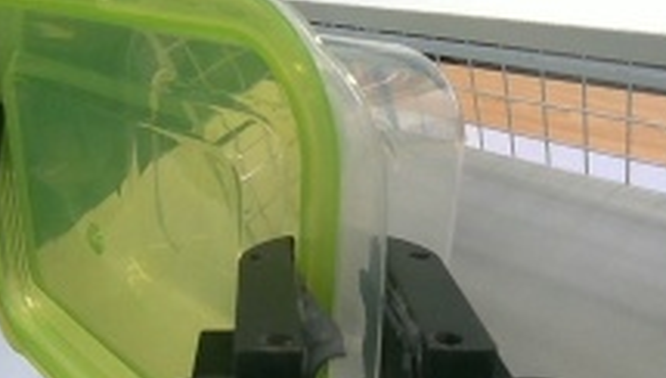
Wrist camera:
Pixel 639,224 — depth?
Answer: 381mm or so.
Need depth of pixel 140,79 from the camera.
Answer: 156mm.
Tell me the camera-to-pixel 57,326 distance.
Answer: Close to 199mm.
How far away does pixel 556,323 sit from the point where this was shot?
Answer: Close to 344mm.
